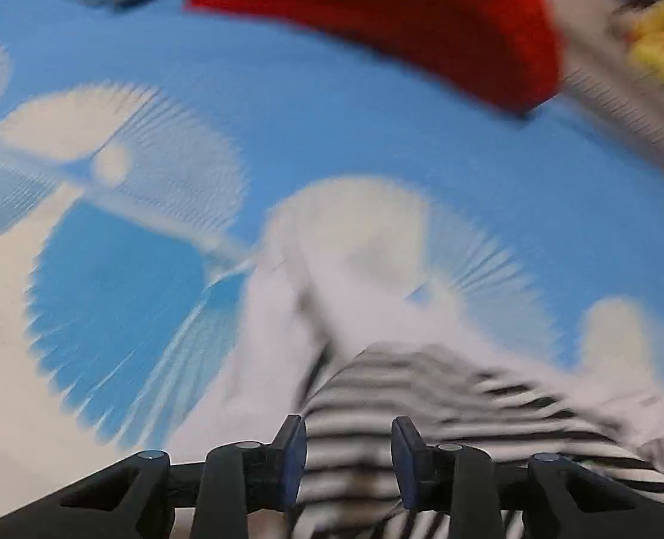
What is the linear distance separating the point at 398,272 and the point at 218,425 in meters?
0.187

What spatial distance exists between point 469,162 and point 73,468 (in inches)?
19.03

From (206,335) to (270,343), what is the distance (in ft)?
0.141

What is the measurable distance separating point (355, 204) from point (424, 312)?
0.380 ft

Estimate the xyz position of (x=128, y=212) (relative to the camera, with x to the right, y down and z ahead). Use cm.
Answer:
(-15.1, -4.5, 30.7)

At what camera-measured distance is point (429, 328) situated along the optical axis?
31.5 cm

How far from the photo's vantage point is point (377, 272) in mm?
344

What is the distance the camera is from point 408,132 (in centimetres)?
49.2

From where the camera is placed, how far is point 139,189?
323 millimetres

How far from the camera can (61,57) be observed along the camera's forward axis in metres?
0.409

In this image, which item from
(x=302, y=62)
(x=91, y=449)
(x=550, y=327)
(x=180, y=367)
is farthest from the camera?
(x=302, y=62)

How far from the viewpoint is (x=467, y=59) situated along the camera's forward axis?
573mm

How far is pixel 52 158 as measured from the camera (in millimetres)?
316

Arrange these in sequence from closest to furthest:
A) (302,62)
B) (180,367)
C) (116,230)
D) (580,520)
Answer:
(580,520) → (180,367) → (116,230) → (302,62)

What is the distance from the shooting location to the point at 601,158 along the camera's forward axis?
0.689 metres

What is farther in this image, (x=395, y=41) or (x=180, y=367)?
(x=395, y=41)

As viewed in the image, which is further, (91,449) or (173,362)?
(173,362)

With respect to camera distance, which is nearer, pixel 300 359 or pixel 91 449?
pixel 91 449

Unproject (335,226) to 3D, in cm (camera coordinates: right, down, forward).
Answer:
(0.2, -3.5, 36.1)

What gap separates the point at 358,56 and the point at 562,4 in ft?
2.659

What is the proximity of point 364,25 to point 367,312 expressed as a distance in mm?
473

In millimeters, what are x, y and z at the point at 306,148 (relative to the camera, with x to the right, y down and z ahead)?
(-25, -115, 414)

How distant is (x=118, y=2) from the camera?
0.526 metres
